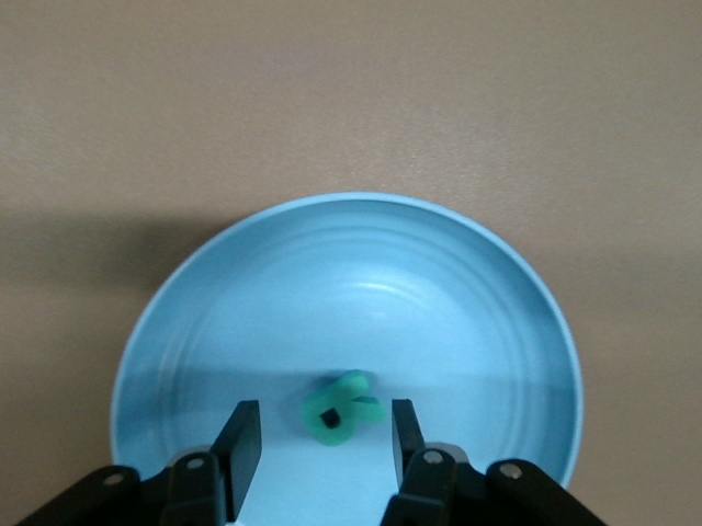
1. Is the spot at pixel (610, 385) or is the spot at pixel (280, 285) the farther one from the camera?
the spot at pixel (610, 385)
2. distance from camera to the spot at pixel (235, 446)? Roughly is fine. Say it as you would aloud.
twelve centimetres
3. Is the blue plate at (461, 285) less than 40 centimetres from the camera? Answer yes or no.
yes
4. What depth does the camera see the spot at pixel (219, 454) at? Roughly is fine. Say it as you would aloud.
twelve centimetres
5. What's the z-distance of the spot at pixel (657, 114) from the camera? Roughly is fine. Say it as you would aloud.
twenty centimetres
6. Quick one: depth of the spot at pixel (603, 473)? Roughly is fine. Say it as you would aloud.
twenty-two centimetres
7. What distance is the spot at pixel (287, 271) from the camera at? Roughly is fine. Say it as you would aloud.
eighteen centimetres
